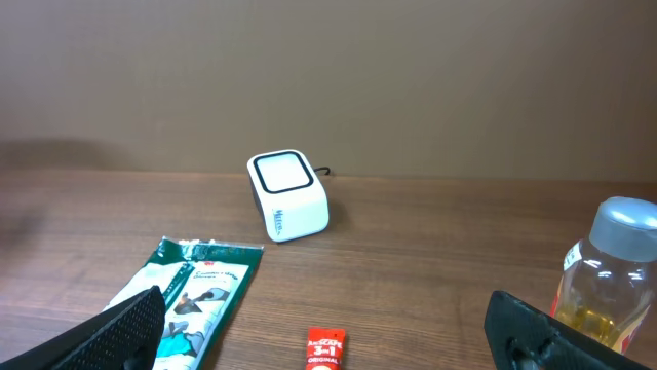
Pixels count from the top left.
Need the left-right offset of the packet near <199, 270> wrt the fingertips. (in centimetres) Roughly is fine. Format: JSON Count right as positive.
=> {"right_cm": -15}
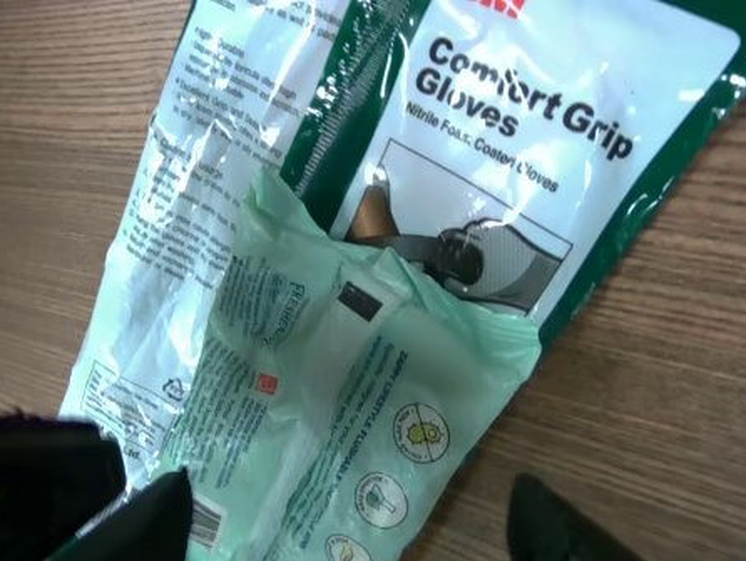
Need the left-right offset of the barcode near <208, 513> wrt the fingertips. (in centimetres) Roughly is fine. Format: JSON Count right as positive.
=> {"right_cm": -4}
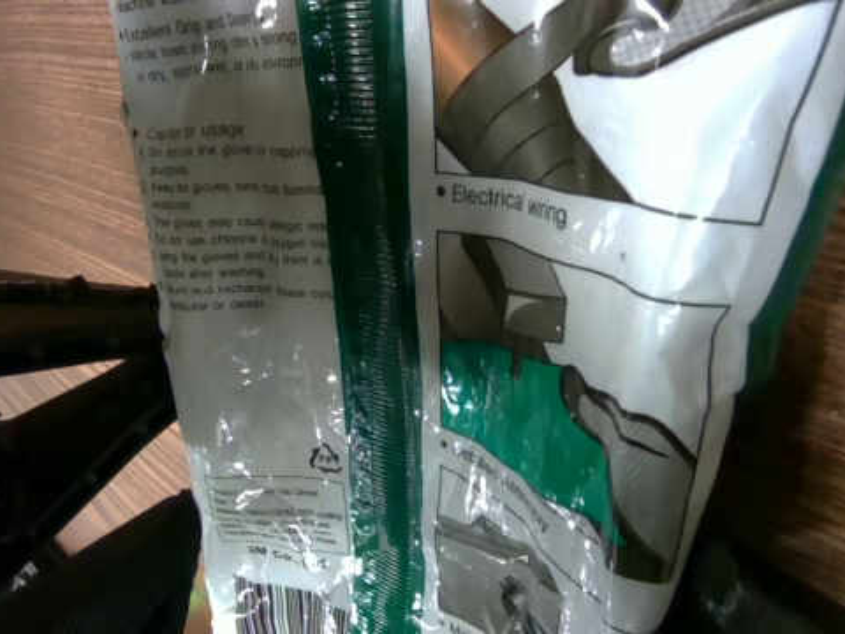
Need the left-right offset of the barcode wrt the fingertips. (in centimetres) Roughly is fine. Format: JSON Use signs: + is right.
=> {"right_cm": -4}
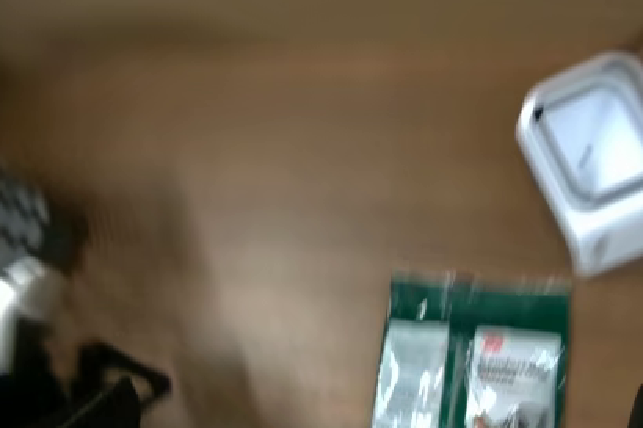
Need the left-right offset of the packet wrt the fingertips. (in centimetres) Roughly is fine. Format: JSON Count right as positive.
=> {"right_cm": 6}
